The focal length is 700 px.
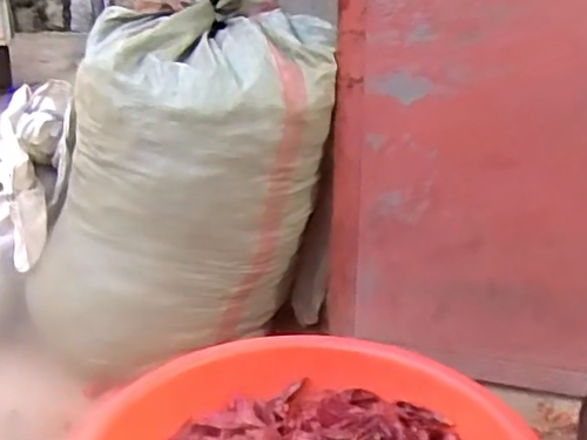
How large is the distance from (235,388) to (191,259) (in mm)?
256

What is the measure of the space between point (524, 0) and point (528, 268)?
45.7cm

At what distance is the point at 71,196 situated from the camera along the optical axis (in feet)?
4.435

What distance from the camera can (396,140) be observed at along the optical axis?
4.024 ft

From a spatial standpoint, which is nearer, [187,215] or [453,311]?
[187,215]

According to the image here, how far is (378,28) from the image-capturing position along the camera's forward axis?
3.822 ft

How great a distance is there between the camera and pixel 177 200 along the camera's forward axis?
120.5cm

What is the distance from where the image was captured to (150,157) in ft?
3.869

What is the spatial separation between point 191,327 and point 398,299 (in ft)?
1.332

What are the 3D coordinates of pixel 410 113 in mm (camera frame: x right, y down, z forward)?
(195, -180, 1193)

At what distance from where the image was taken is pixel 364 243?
136.1 cm

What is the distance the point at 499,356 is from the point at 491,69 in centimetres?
54.7

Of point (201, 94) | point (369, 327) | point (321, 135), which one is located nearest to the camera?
point (201, 94)

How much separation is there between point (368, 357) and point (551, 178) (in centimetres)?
43.3

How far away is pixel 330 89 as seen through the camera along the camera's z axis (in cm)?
122.7

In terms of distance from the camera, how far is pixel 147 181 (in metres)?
1.206

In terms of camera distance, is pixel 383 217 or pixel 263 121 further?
pixel 383 217

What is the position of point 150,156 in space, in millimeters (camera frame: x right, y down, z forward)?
(-244, -108, 1179)

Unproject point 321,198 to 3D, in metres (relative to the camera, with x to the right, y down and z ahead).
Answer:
(0.052, -0.041, 1.357)

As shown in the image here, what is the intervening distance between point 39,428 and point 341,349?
0.568 meters

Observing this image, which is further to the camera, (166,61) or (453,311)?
(453,311)

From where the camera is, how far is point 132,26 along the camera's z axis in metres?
1.344

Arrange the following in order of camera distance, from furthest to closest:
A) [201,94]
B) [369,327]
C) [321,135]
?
[369,327] → [321,135] → [201,94]
